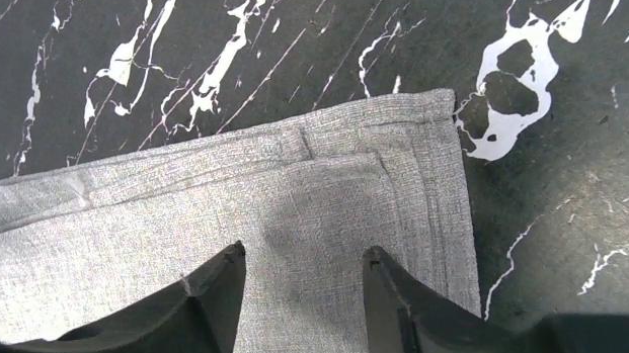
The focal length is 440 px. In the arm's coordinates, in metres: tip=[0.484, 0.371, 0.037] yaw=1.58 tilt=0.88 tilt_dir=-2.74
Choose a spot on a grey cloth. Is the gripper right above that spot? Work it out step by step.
Grey cloth: pixel (318, 185)
Spot straight below the gripper: (317, 248)
Gap right in the picture ≈ 0.001 m
Gap up in the picture ≈ 0.023 m
Picture right, in the arm's axes = (cos(yaw), sin(yaw)) = (cos(1.58), sin(1.58)) = (-0.009, 1.000)
Picture up, in the arm's axes = (-sin(yaw), cos(yaw)) = (-1.000, -0.009)
Move = gap right × picture right + gap up × picture up = 0.001 × (-0.009, 1.000) + 0.023 × (-1.000, -0.009) = (-0.023, 0.001) m
Goal = tip + move = (0.484, 0.371) + (-0.023, 0.001) = (0.461, 0.372) m
Length of the move = √((-0.023)² + 0.001²) = 0.023 m
Lined up (within 0.02 m)? 0.023 ≥ 0.02, so no
